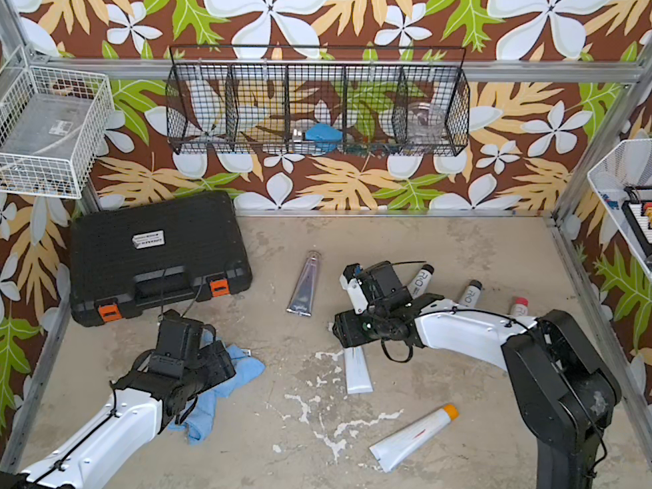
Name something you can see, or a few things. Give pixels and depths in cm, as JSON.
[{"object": "silver purple toothpaste tube", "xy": [300, 304], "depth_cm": 105.7}, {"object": "black wire basket", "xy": [273, 99], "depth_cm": 100.4}, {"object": "white tube orange cap", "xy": [389, 449], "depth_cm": 86.3}, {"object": "blue object in basket", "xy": [327, 136], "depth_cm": 96.7}, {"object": "black tool case orange latches", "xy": [141, 256], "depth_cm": 107.0}]
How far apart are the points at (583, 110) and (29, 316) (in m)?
1.237
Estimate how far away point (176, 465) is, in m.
0.851
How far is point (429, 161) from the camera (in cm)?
115.5
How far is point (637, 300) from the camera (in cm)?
99.0
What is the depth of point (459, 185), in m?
1.211
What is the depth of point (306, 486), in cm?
83.4
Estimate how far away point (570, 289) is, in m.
1.102
